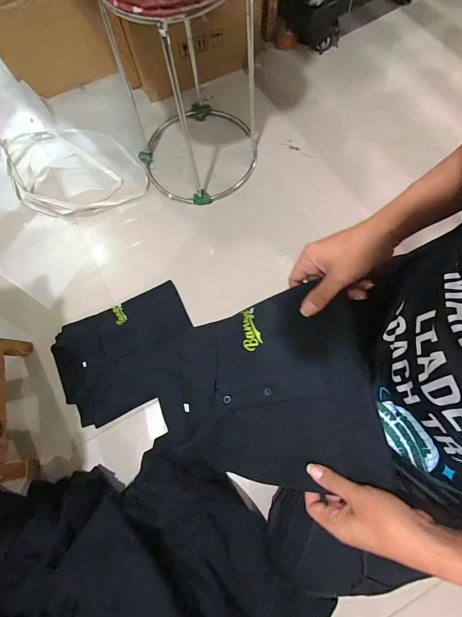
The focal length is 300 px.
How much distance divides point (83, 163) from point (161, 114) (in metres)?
0.31

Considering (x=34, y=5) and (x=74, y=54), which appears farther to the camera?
(x=74, y=54)

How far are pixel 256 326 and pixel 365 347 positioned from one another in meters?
0.15

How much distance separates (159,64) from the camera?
3.036ft

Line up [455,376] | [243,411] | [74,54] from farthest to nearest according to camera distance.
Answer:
[74,54] > [243,411] > [455,376]

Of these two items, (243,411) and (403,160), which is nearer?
(243,411)

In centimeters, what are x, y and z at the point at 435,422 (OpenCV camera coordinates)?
(20.9, 11.7, 31.1)

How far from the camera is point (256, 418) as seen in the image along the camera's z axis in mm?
457

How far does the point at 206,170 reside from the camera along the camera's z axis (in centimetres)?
88.3

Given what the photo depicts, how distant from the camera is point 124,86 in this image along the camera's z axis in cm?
90.0

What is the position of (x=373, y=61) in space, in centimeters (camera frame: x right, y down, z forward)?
(51.6, -89.1, 111.3)

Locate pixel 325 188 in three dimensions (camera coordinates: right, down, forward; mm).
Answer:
(279, -355, 902)

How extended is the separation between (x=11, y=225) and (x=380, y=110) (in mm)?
1233

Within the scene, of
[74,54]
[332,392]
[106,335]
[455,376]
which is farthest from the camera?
[74,54]

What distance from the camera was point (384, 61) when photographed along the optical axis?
1.11m

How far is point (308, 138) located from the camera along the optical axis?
3.201ft

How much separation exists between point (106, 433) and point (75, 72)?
119.4 cm

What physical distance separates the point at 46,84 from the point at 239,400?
130.1 cm

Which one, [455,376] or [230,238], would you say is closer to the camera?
[455,376]

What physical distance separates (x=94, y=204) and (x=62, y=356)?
45.5 centimetres

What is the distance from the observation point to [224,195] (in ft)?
2.95

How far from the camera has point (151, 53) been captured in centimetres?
88.7

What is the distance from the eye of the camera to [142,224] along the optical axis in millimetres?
880
